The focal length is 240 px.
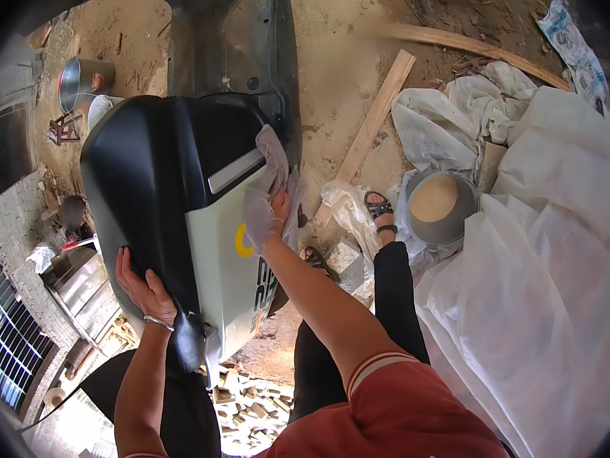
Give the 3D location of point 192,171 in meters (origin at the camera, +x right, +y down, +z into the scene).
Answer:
(-0.191, -0.098, 0.357)

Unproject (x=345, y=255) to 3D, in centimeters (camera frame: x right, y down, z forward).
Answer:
(18.1, 11.8, 103.4)

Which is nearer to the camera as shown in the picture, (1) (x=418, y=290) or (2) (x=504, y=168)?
(2) (x=504, y=168)

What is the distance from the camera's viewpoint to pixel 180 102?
0.348 meters

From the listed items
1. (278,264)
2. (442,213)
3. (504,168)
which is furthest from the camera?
(442,213)

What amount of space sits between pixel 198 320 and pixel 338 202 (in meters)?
0.649

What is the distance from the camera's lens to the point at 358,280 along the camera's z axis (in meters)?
1.043

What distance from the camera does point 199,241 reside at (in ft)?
1.255

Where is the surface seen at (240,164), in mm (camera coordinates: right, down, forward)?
(-125, -126, 431)

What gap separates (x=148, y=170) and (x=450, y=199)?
1019 millimetres

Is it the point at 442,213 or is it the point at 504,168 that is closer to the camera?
the point at 504,168

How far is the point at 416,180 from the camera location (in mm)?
847

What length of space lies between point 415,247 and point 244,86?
0.906 metres

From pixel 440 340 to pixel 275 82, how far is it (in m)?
0.957

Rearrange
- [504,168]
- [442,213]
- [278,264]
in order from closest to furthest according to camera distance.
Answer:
[278,264]
[504,168]
[442,213]

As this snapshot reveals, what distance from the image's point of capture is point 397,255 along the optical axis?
75.0cm

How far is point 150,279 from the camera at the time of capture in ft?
1.034

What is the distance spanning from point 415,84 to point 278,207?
27.16 inches

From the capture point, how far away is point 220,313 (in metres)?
0.436

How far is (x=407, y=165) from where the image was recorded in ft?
2.737

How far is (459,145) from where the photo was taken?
69.3cm

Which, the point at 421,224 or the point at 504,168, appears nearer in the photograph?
the point at 504,168

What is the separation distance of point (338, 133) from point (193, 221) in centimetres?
65.6
